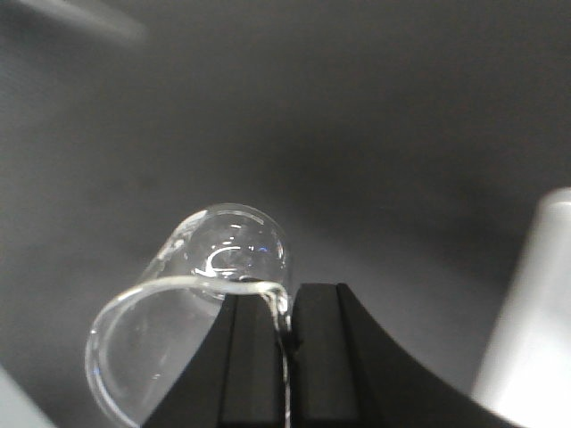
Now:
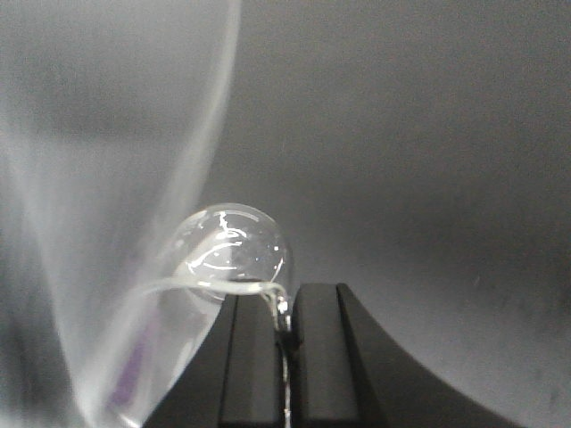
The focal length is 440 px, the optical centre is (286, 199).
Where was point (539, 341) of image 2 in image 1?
[436, 272]
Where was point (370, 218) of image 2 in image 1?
[280, 156]
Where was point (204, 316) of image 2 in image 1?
moved
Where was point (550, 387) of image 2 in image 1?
[445, 316]
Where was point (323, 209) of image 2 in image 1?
[233, 150]
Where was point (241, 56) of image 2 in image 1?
out of view
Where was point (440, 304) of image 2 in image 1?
[343, 240]
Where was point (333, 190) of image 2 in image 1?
[244, 129]
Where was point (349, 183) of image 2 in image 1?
[260, 121]
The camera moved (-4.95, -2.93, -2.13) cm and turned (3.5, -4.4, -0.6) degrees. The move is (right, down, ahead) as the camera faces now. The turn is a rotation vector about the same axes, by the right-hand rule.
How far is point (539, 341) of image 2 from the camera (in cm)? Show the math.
Match in image 1: (436, 272)
Lens distortion: small
With the camera's turn undone = (436, 272) rotated by (-3.5, 4.4, 0.6) degrees = (476, 304)
Shift in x = 476 - 539 = -63 px
Pixels from centre = 476 - 286 = 190 px
Depth = (focal length * move right - pixels from centre * move ahead) / shift = (440 * (-4.95) - 190 * (-2.13)) / (-63) = (-2178 - (-404.7)) / (-63) = -1773.3 / (-63) = 28.1 cm
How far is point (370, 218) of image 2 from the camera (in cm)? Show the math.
Match in image 1: (280, 156)
Lens distortion: small
With the camera's turn undone = (280, 156) rotated by (-3.5, 4.4, 0.6) degrees = (314, 183)
Shift in x = 314 - 370 = -56 px
Pixels from centre = 314 - 286 = 28 px
Depth = (focal length * move right - pixels from centre * move ahead) / shift = (440 * (-4.95) - 28 * (-2.13)) / (-56) = (-2178 - (-59.64)) / (-56) = -2118.36 / (-56) = 37.8 cm
